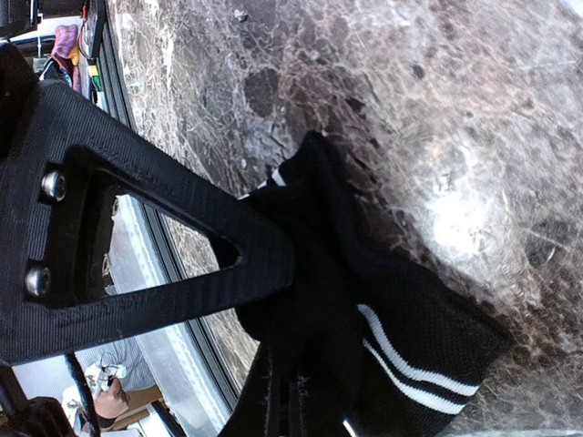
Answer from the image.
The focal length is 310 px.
| viewer distance to the marble table located at <411, 109> | 0.06 m |
| the surface at <336, 378> depth | 0.08 m |
| camera range to the black sock located at <411, 338> | 0.07 m |
| the surface at <333, 227> range from camera | 0.08 m |
| line length the black sock located at <411, 338> to the surface at <330, 254> | 0.03 m |
| real distance the marble table located at <411, 109> to the surface at <332, 17> | 0.03 m |
